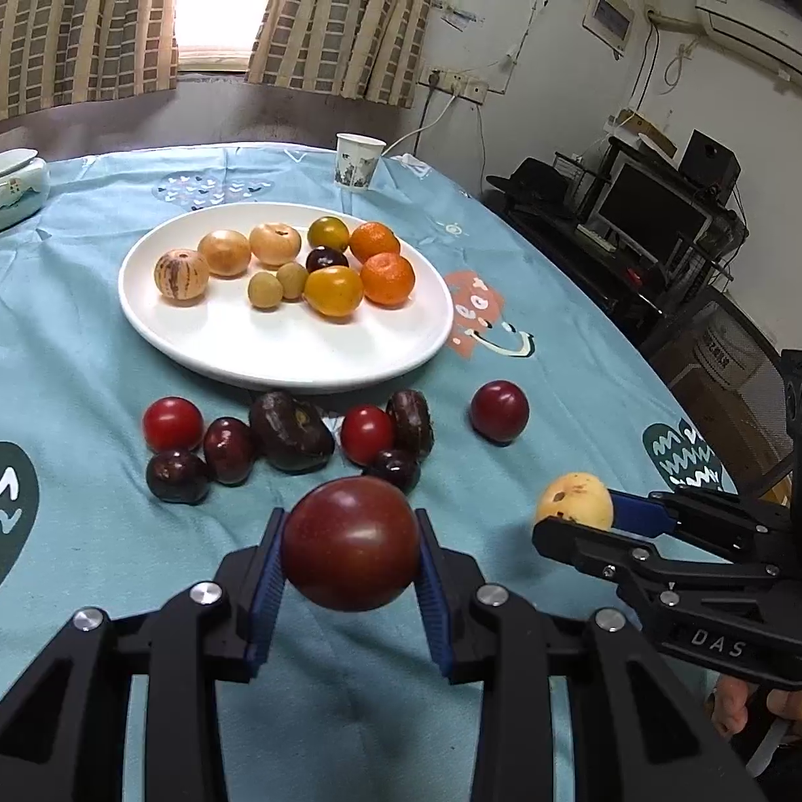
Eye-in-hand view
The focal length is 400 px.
If the camera image is displayed rotated a half-turn, which side, left or right, would the big dark red fruit at (x=353, y=536) be on relative to the tan fruit at (x=182, y=270)? Answer in JSON. Answer: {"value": "left"}
Pushing the tan fruit at (x=182, y=270) away from the paper cup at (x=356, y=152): right or left, camera view? Answer in JSON. Answer: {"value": "left"}
Treated as a south-up map, would the big dark red fruit at (x=353, y=536) lie to the south of the paper cup? Answer in JSON. Answer: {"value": "no"}
